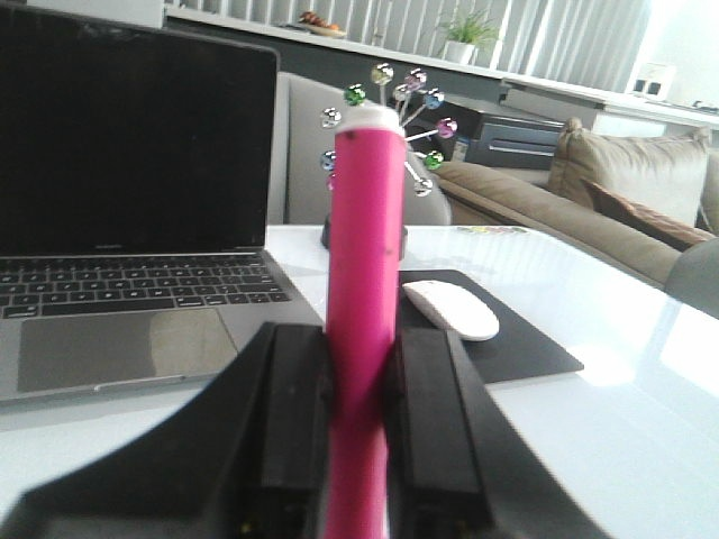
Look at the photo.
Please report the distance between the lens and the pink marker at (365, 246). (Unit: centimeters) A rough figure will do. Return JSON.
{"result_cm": 11}
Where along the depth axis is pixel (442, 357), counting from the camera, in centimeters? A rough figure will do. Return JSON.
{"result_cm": 10}
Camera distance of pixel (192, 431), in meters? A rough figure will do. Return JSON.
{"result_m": 0.08}
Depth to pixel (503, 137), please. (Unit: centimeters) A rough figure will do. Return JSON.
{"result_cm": 190}
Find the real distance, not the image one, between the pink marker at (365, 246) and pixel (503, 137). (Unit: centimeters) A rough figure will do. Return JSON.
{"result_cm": 190}
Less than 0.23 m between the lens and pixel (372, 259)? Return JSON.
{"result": true}
